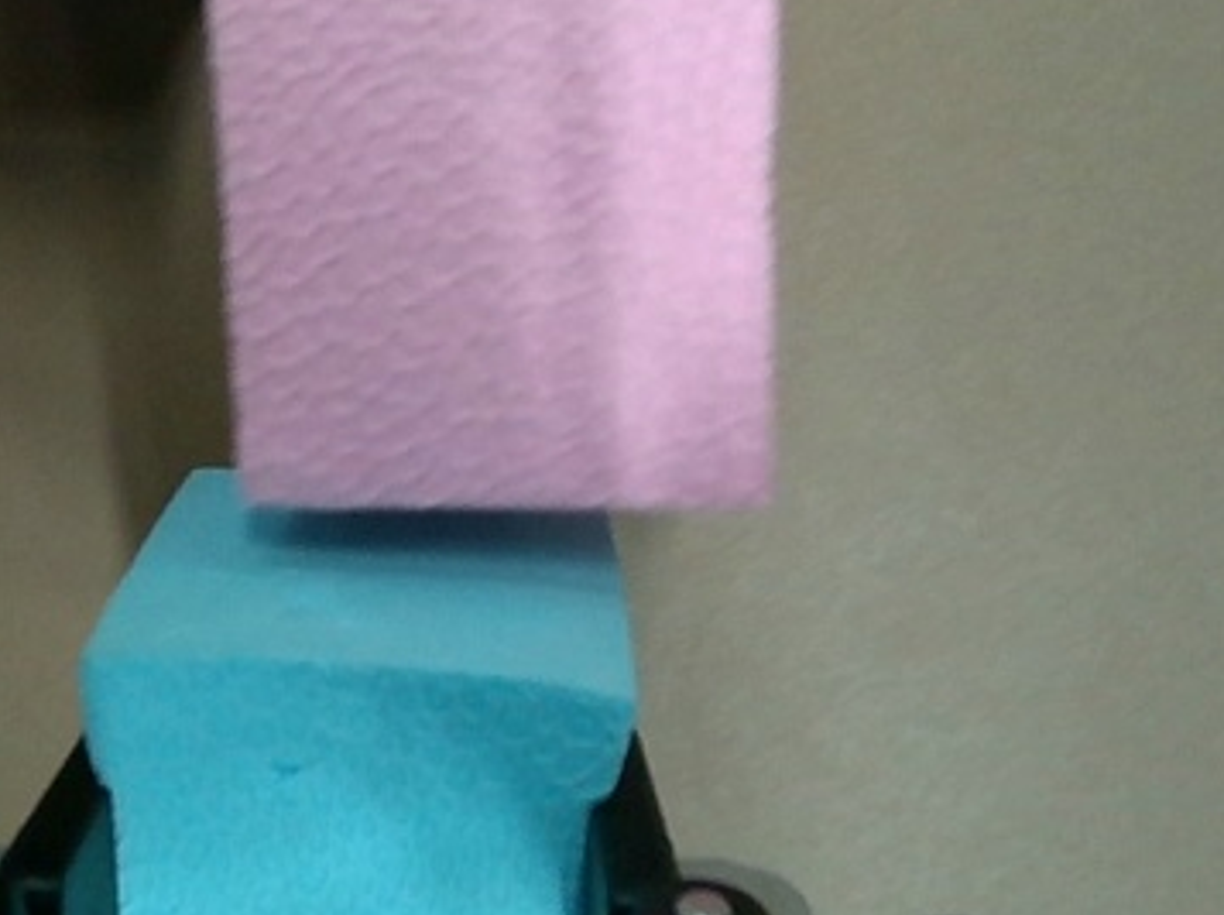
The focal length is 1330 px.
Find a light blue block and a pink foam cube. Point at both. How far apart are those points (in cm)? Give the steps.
Light blue block: at (361, 721), depth ≈ 13.1 cm
Pink foam cube: at (498, 162), depth ≈ 14.0 cm
Difference in the image plane ≈ 5.8 cm
Depth difference = 14.0 - 13.1 = 0.9 cm
Total distance = √(difference in the image plane² + depth difference²) = √(5.8² + 0.9²) = 5.9 cm
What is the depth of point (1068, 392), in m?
0.198
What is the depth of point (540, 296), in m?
0.142
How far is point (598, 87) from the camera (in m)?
0.138
